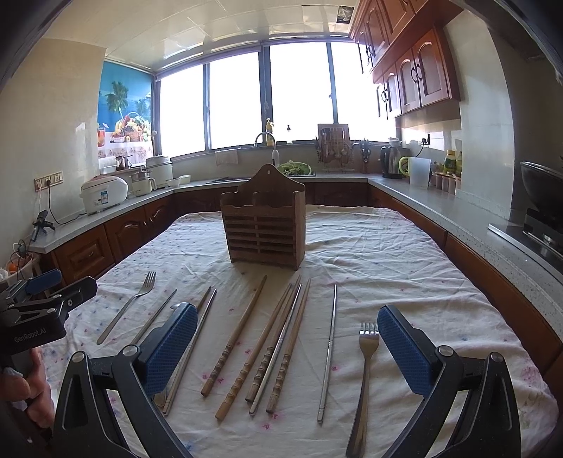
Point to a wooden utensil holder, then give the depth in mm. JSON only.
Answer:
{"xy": [265, 227], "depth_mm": 383}

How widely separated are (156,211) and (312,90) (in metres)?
1.784

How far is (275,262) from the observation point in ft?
1.325

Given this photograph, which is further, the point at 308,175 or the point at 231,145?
the point at 231,145

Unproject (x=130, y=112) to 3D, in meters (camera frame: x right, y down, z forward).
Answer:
(-1.608, -1.339, 1.509)

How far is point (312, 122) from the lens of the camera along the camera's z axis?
1854 mm

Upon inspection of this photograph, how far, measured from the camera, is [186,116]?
6.377 ft

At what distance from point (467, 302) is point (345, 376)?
0.230m

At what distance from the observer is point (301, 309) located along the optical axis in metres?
0.286

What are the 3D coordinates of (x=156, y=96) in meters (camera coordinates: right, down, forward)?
(-1.540, -1.730, 1.806)

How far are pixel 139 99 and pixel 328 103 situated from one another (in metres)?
2.042

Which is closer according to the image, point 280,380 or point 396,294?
point 280,380

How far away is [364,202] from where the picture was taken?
1.368m

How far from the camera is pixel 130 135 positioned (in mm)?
1589

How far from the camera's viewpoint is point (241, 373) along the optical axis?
0.189 metres

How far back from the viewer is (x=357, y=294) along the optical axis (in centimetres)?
30.9

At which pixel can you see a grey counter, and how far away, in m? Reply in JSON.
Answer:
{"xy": [440, 204], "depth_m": 0.606}

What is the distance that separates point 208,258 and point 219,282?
0.108 metres

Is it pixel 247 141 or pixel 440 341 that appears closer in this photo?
pixel 440 341
